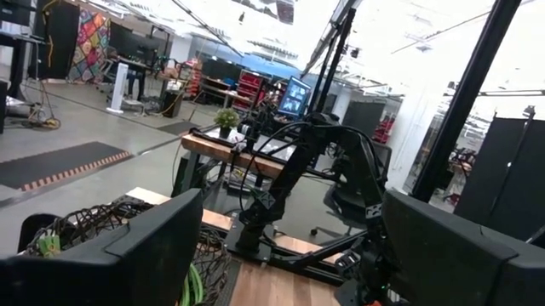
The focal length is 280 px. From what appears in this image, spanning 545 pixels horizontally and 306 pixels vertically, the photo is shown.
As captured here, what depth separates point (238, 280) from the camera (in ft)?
2.056

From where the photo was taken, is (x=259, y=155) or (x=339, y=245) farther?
(x=259, y=155)

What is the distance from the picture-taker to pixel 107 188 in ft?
8.181

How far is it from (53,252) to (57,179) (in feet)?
8.175

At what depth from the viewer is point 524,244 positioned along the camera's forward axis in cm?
6.5

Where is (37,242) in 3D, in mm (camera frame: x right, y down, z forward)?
(-362, 134, 417)

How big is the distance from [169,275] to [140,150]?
3.960 metres

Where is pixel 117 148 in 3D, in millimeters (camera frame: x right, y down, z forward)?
(-1973, -85, 3437)

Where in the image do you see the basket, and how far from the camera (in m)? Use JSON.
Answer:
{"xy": [77, 225], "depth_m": 0.524}

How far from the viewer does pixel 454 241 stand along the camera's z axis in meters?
0.070

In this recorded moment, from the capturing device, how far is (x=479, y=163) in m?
2.962

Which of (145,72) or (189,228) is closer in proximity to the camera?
(189,228)

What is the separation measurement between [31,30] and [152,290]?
474.6 centimetres

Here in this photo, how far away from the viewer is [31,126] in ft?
10.807

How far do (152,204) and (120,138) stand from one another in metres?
3.552

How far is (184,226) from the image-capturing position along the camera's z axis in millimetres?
86

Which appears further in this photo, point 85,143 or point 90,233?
point 85,143

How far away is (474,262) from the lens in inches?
2.52
